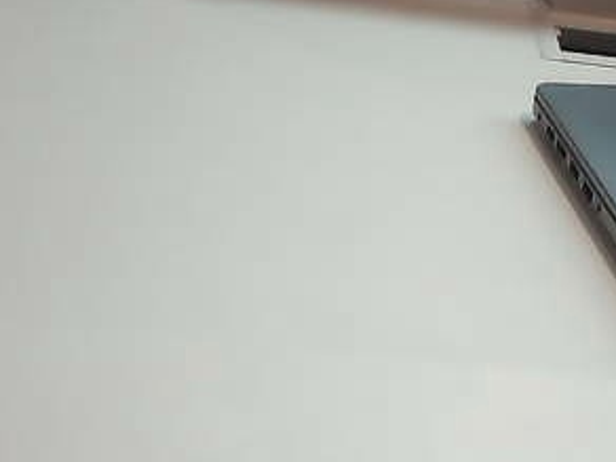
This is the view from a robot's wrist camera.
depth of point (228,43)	61.4 centimeters
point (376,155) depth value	49.3 centimeters
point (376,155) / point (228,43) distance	16.6 centimeters
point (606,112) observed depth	50.4 centimeters
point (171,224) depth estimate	42.5 centimeters
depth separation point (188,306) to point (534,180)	10.6 centimeters
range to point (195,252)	40.6 centimeters
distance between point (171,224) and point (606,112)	24.0 centimeters
